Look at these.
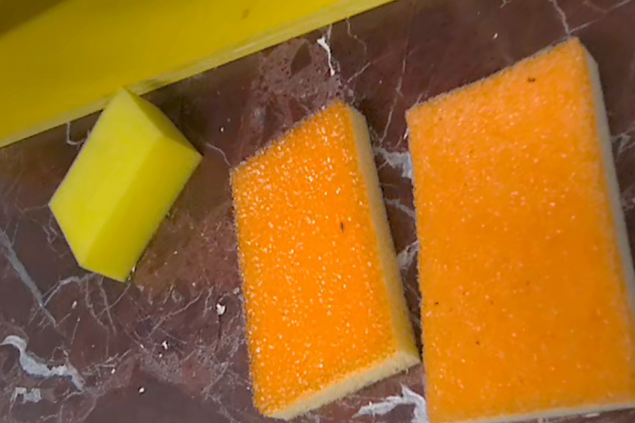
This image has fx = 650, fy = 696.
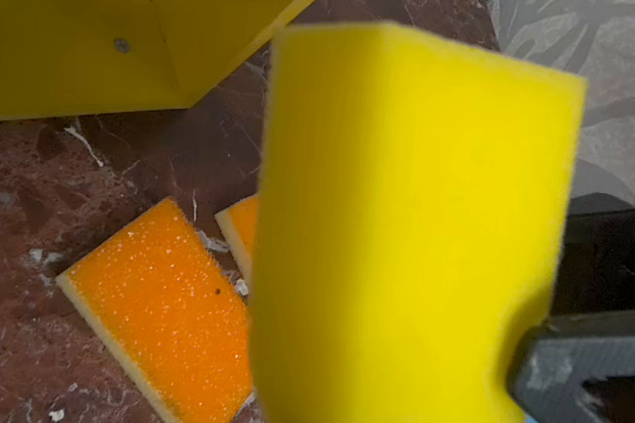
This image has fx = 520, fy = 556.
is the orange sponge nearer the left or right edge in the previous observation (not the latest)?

Right

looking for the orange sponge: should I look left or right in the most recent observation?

Left

